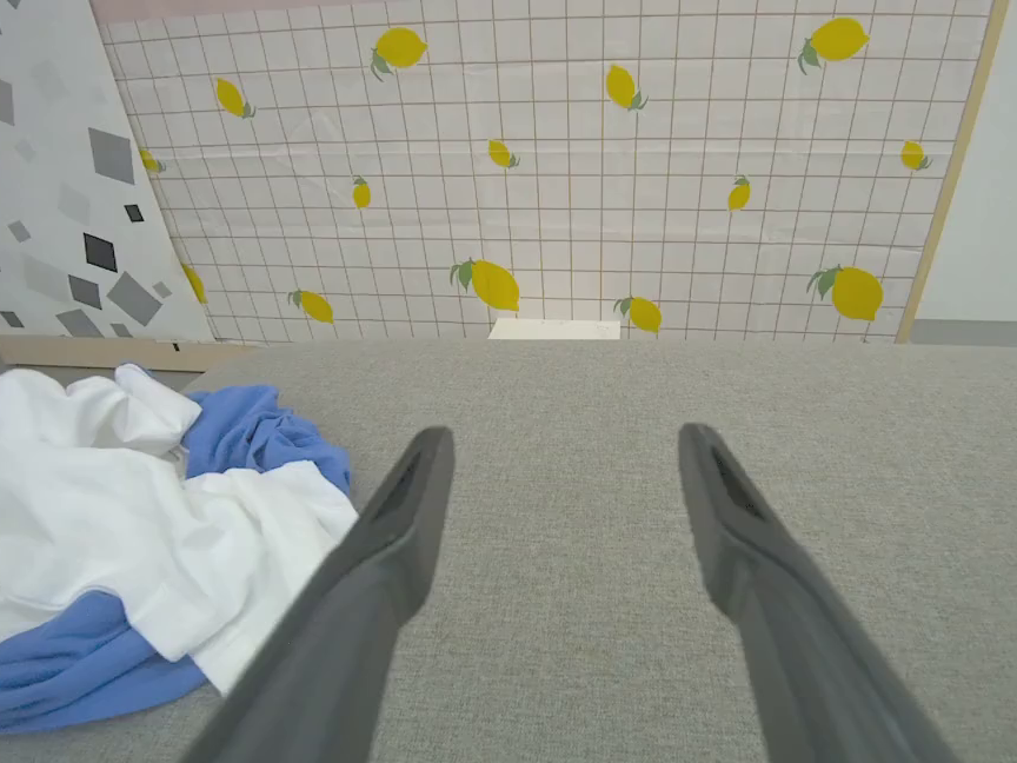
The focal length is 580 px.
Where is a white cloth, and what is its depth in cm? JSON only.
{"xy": [68, 513], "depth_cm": 24.0}
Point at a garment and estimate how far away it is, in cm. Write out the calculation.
Position in the image: (79, 672)
Opposite edges: (44, 622), (86, 721)
Size in the image = √((86 − 44)² + (721 − 622)²) = 108 px
Real size ≈ 4.2 cm
Distance = focal length × real size / size in the image = 580 × 4.2 / 108 = 22.6 cm
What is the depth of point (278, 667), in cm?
6.1
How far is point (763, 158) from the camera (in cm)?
82.5
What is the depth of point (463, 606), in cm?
25.2
